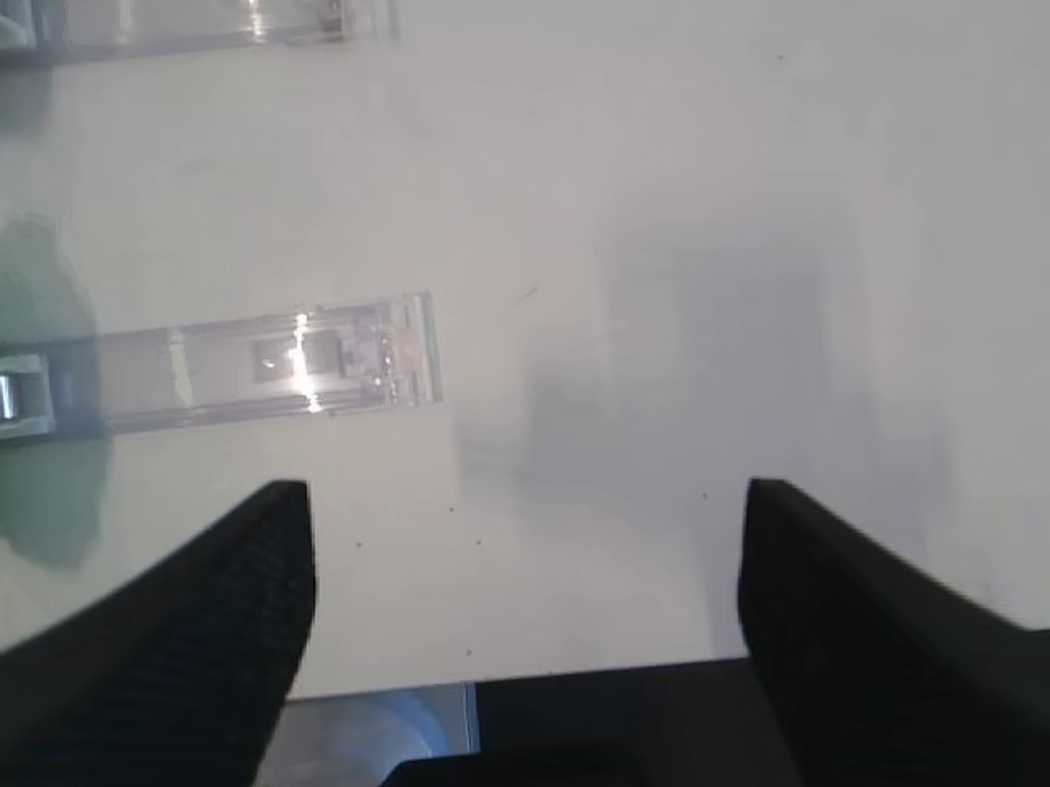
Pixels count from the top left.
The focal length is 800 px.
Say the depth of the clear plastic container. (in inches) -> Approximately 10.8 inches.
